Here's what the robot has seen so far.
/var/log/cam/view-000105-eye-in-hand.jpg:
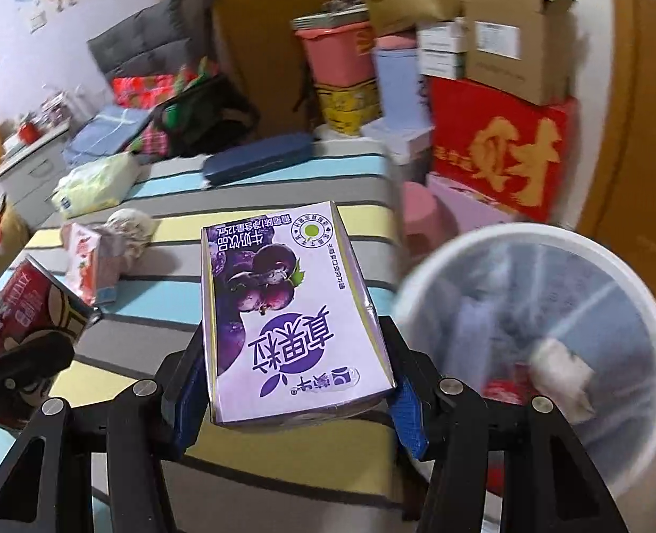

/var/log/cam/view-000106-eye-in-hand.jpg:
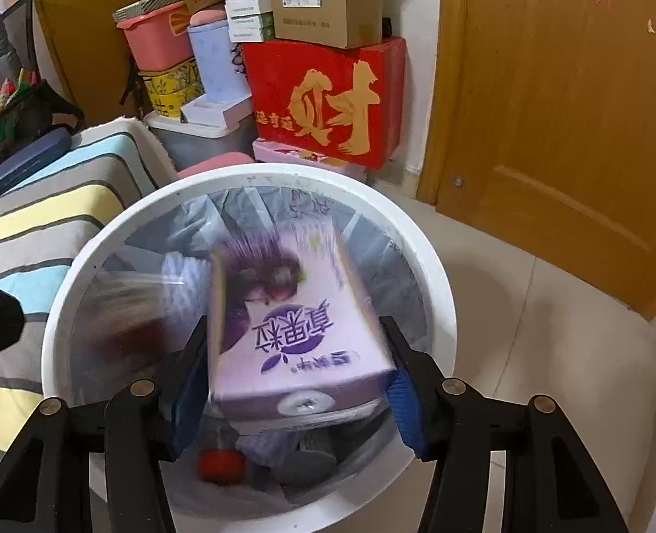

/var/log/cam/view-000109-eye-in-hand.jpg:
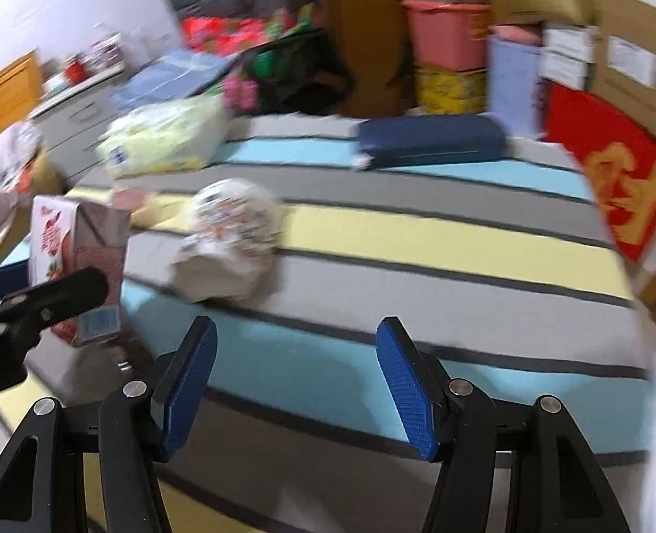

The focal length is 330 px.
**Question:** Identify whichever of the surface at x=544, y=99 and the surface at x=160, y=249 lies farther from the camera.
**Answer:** the surface at x=544, y=99

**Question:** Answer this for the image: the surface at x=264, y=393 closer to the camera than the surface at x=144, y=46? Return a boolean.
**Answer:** true

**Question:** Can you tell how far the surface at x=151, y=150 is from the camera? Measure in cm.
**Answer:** ~27.9 centimeters

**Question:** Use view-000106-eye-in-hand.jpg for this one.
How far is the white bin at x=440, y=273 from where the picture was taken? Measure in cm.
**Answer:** ~16.1 centimeters

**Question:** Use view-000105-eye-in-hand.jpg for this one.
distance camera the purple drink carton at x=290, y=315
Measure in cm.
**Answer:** ~9.3 centimeters

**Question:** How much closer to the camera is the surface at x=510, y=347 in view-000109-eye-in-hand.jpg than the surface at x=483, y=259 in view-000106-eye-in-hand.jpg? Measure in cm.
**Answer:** 65.5 centimeters

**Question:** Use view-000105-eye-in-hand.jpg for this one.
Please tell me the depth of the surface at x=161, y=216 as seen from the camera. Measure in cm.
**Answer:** ~35.5 centimeters

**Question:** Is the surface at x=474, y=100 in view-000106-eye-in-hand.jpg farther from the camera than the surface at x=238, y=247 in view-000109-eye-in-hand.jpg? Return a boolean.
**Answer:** true

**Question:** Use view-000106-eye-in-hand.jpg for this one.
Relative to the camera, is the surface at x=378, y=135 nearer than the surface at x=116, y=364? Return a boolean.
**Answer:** false

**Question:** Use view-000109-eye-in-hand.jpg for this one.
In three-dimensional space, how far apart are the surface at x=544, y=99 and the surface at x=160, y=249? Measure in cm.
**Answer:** ~88.2 centimeters

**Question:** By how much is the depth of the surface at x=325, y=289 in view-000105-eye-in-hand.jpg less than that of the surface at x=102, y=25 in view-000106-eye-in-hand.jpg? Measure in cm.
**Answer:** 52.1 centimeters

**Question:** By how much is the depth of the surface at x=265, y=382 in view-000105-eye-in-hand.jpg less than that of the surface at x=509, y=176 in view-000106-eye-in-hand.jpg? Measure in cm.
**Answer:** 61.0 centimeters

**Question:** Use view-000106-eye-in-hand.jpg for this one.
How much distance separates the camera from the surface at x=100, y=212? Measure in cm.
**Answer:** ~22.8 centimeters

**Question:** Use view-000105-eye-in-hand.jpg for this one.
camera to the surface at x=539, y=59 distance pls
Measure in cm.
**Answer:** ~44.8 centimeters

